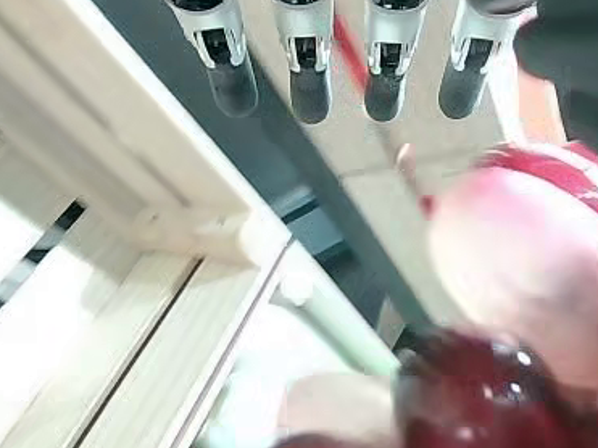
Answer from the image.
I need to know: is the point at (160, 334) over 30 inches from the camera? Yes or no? no
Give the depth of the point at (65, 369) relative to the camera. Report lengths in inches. around 15.2 inches
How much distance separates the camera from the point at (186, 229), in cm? around 40.6 centimetres
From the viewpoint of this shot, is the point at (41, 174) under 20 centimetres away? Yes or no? no
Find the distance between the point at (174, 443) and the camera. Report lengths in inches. around 11.8 inches
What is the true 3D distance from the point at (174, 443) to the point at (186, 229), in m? around 0.163 metres
